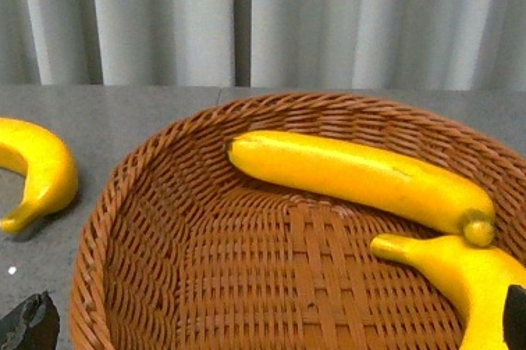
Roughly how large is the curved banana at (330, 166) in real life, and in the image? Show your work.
Actual size ≈ 17.7 cm
Opposite edges: (234, 137), (492, 216)
Apparent size = √((492 − 234)² + (216 − 137)²) = 270 px
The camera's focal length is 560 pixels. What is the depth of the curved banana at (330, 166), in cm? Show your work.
Distance from the camera = focal length × actual size / apparent size = 560 × 17.7 / 270 = 36.7 cm
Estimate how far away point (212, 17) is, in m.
0.625
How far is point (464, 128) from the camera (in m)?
0.380
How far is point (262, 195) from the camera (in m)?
0.409
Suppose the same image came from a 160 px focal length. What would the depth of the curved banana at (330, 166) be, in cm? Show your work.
Distance from the camera = focal length × actual size / apparent size = 160 × 17.7 / 270 = 10.5 cm
